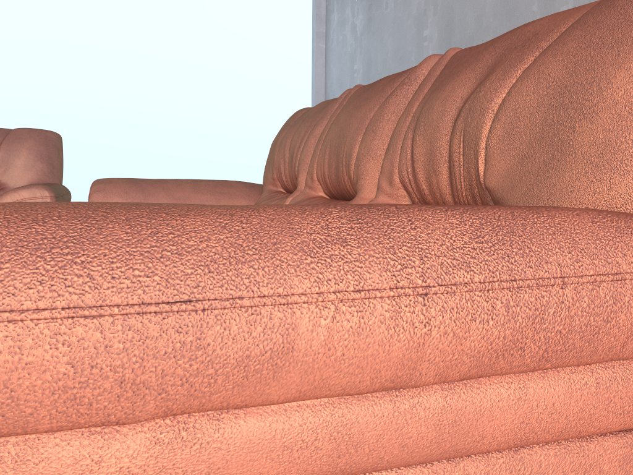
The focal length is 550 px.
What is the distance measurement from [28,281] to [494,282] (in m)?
0.31

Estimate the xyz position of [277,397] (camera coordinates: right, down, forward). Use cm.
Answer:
(-3, 11, 38)

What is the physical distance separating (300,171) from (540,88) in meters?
1.11

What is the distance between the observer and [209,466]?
1.25 feet

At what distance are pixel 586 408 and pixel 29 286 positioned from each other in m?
0.45

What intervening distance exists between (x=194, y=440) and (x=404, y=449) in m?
0.17

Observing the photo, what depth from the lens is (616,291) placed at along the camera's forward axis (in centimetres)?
45

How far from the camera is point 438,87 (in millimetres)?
1085

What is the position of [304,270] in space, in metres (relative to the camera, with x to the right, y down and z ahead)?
(-0.01, 0.02, 0.37)

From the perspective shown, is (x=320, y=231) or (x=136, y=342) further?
(x=320, y=231)

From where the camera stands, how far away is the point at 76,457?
35 centimetres

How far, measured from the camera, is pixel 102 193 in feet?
6.99

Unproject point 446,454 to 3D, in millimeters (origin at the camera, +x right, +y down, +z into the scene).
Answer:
(107, 179, 452)

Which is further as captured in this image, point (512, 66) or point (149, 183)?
point (149, 183)

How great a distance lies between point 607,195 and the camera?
0.64 metres

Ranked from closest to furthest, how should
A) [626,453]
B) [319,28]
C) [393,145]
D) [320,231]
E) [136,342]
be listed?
[136,342] → [320,231] → [626,453] → [393,145] → [319,28]

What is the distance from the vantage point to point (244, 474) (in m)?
0.39

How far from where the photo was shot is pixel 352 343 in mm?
376

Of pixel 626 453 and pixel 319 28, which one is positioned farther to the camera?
pixel 319 28

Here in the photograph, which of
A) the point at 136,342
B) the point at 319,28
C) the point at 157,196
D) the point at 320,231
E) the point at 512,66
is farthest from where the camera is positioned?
the point at 319,28

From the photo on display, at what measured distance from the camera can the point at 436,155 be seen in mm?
1020

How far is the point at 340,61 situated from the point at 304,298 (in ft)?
14.0

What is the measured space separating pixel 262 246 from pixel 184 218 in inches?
2.3
